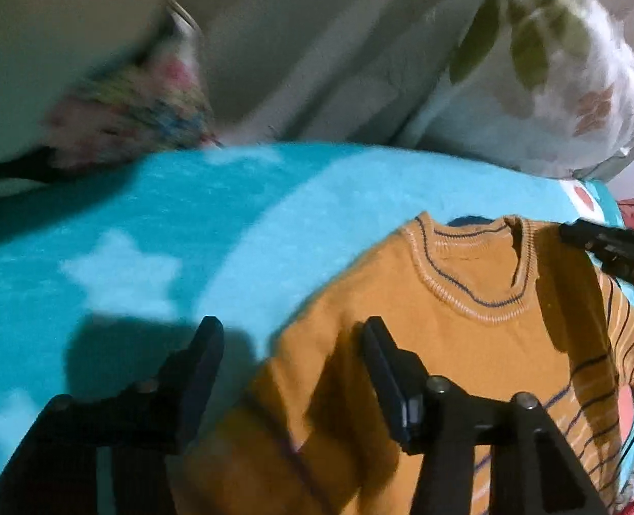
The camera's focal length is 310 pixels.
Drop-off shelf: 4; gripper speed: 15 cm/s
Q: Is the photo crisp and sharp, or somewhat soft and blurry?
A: The photo is somewhat soft and blurry.
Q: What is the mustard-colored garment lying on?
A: A blue blanket
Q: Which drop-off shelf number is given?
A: The drop-off shelf is number 4.
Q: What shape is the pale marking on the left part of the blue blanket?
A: A star
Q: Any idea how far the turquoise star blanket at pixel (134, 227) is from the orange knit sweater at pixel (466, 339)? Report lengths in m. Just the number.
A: 0.183
